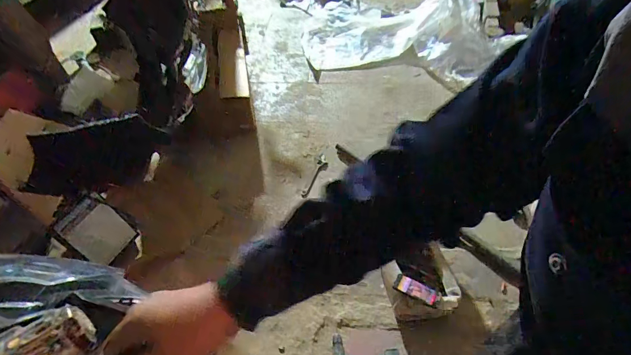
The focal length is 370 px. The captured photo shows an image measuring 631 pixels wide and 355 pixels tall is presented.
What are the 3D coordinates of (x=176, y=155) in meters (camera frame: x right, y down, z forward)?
(-0.680, -0.107, 1.816)

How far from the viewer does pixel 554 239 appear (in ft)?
1.197

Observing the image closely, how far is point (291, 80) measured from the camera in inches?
98.75

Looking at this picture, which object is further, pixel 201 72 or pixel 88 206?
pixel 201 72

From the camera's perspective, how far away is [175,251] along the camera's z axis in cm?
176.1

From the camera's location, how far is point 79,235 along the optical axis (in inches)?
60.76

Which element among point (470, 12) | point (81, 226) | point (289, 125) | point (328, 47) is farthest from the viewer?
point (328, 47)

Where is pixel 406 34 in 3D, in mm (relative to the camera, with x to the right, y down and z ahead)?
(604, -950, 2465)

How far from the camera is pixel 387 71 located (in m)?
2.401

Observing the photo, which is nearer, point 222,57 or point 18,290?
point 18,290

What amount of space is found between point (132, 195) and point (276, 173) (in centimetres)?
69.0

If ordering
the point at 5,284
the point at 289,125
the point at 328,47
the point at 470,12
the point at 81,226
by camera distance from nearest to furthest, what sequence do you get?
the point at 5,284 < the point at 81,226 < the point at 289,125 < the point at 470,12 < the point at 328,47

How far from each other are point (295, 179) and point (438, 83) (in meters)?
1.082

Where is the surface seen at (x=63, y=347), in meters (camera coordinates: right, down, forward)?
(-0.273, 0.185, 0.403)

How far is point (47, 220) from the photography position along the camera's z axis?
59.21 inches

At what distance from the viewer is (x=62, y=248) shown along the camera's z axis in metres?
1.530

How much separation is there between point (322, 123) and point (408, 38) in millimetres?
901

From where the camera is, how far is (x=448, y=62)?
93.64 inches

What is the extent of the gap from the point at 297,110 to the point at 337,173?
0.565m

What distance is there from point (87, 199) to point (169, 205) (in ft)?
1.122

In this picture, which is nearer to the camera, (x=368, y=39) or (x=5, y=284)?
(x=5, y=284)

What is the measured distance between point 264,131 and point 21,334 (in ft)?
5.710

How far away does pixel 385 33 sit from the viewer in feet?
8.533
